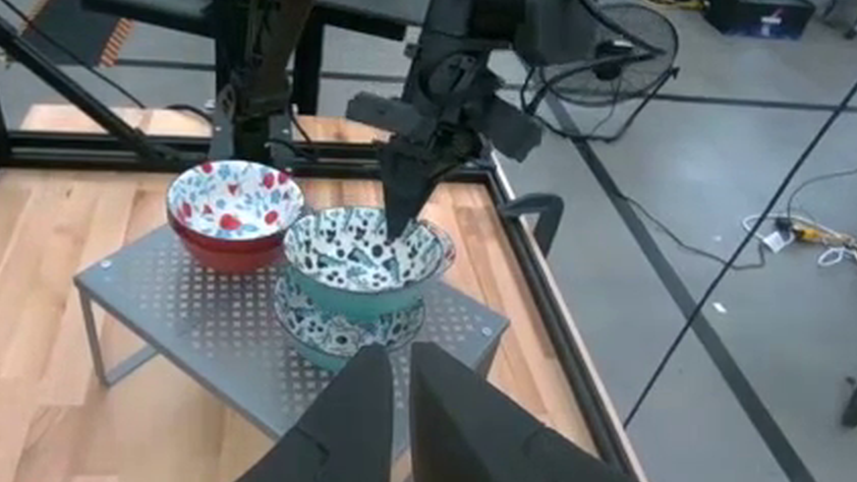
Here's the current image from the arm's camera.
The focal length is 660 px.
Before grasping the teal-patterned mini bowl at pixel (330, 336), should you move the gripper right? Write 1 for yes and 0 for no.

0

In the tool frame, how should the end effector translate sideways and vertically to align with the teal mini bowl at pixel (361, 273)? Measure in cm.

Right 0.5 cm, down 13.6 cm.

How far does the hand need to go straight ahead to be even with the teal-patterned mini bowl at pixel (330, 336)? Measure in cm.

About 33.2 cm.

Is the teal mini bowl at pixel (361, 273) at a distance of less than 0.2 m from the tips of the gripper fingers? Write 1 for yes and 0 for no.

0

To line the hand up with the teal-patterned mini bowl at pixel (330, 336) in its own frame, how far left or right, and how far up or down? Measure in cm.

Left 1.8 cm, down 16.6 cm.

